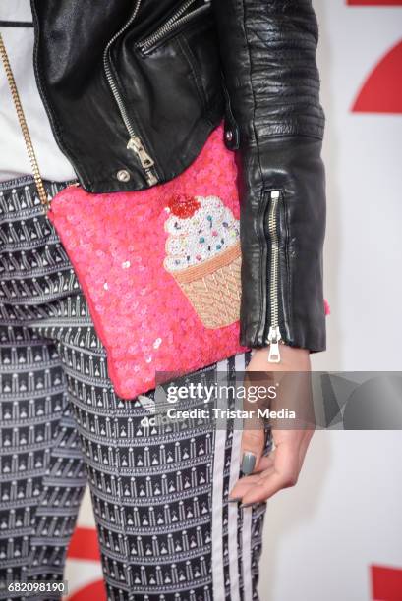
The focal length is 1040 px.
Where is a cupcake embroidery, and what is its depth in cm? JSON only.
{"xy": [205, 257], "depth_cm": 110.9}
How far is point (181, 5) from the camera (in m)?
1.098
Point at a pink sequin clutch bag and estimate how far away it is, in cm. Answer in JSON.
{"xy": [160, 269], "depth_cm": 108.7}
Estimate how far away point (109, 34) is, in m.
1.079
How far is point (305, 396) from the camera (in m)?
1.080
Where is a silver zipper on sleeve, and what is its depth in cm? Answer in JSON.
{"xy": [274, 280], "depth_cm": 107.5}
